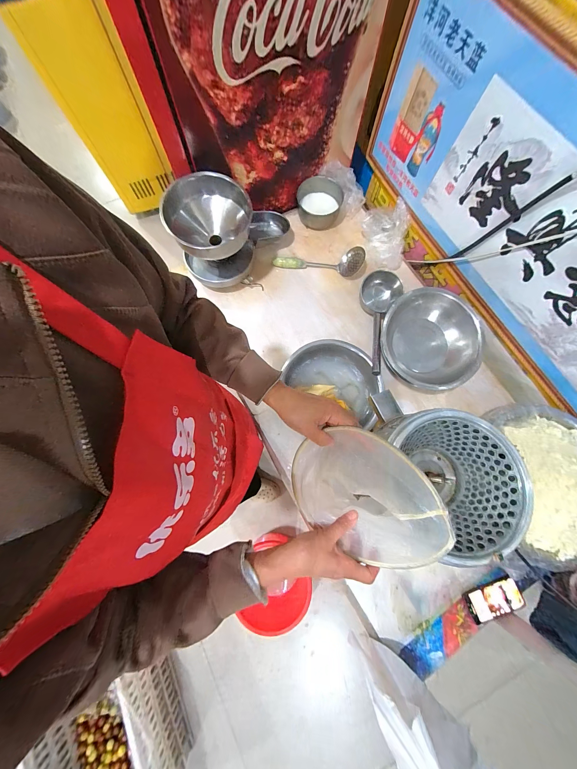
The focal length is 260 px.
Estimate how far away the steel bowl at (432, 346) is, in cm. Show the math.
Opposite edges: (432, 287), (432, 393)
Physical size across the line of sight ~ 33.2 cm
Apparent size = 393 - 287 = 106 px
Depth = focal length * physical size / apparent size = 260 * 33.2 / 106 = 81.4 cm
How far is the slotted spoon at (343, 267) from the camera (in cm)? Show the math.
Opposite edges: (273, 266), (366, 254)
Physical size across the line of sight ~ 34.6 cm
Apparent size = sqrt((366 - 273)**2 + (266 - 254)**2) = 94 px
Depth = focal length * physical size / apparent size = 260 * 34.6 / 94 = 95.7 cm
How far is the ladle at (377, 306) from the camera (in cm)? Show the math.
Opposite edges: (398, 277), (372, 372)
Physical size across the line of sight ~ 33.7 cm
Apparent size = sqrt((398 - 372)**2 + (372 - 277)**2) = 98 px
Depth = focal length * physical size / apparent size = 260 * 33.7 / 98 = 89.4 cm
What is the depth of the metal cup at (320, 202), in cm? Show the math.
Opposite edges: (320, 175), (320, 230)
Physical size across the line of sight ~ 21.6 cm
Apparent size = 230 - 175 = 55 px
Depth = focal length * physical size / apparent size = 260 * 21.6 / 55 = 102.1 cm
